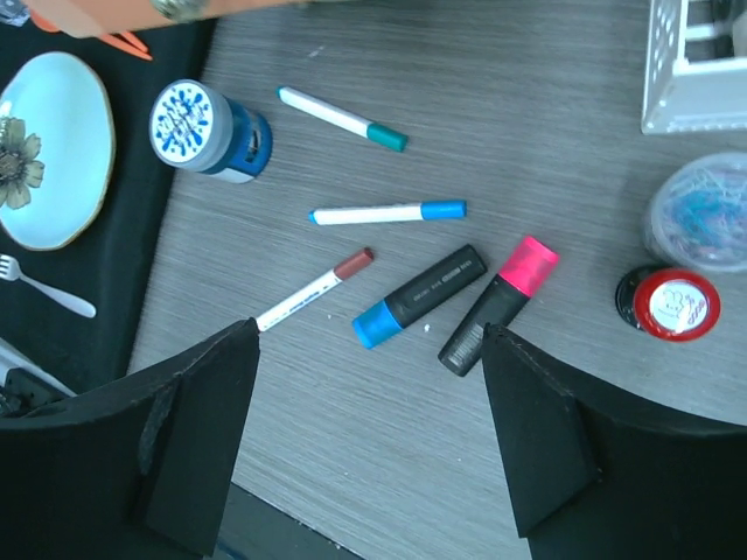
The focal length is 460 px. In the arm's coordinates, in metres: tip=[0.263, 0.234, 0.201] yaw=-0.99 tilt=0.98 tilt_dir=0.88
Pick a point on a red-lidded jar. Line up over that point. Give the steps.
Red-lidded jar: pixel (672, 303)
Going straight down, the gripper lands at: (473, 316)
Error right in the picture ≈ 0.106 m
Error up in the picture ≈ 0.010 m
Picture right, in the arm's axes = (cos(yaw), sin(yaw)) = (cos(-0.99), sin(-0.99)) = (0.549, -0.836)
Picture up, in the arm's axes = (-sin(yaw), cos(yaw)) = (0.836, 0.549)
Move = error right * picture right + error up * picture up = 0.106 * (0.549, -0.836) + 0.010 * (0.836, 0.549) = (0.067, -0.083) m
Goal = tip + move = (0.263, 0.234) + (0.067, -0.083) = (0.330, 0.151) m
Length of the move = sqrt(0.067^2 + (-0.083)^2) = 0.107 m
Lined up before the move (within 0.02 m)? 0.107 >= 0.02, so no
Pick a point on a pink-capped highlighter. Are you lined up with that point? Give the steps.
Pink-capped highlighter: pixel (532, 261)
Going straight down, the gripper lands at: (473, 316)
Error right in the picture ≈ 0.039 m
Error up in the picture ≈ 0.036 m
Picture right, in the arm's axes = (cos(yaw), sin(yaw)) = (cos(-0.99), sin(-0.99)) = (0.549, -0.836)
Picture up, in the arm's axes = (-sin(yaw), cos(yaw)) = (0.836, 0.549)
Move = error right * picture right + error up * picture up = 0.039 * (0.549, -0.836) + 0.036 * (0.836, 0.549) = (0.052, -0.013) m
Goal = tip + move = (0.263, 0.234) + (0.052, -0.013) = (0.315, 0.221) m
Length of the move = sqrt(0.052^2 + (-0.013)^2) = 0.054 m
Lined up (within 0.02 m)? 0.054 >= 0.02, so no
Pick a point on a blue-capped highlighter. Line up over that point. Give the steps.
Blue-capped highlighter: pixel (416, 298)
Going straight down, the gripper lands at: (473, 316)
Error right in the picture ≈ -0.040 m
Error up in the picture ≈ 0.012 m
Picture right, in the arm's axes = (cos(yaw), sin(yaw)) = (cos(-0.99), sin(-0.99)) = (0.549, -0.836)
Picture up, in the arm's axes = (-sin(yaw), cos(yaw)) = (0.836, 0.549)
Move = error right * picture right + error up * picture up = -0.040 * (0.549, -0.836) + 0.012 * (0.836, 0.549) = (-0.012, 0.040) m
Goal = tip + move = (0.263, 0.234) + (-0.012, 0.040) = (0.251, 0.274) m
Length of the move = sqrt((-0.012)^2 + 0.040^2) = 0.042 m
Lined up before the move (within 0.02 m)? 0.042 >= 0.02, so no
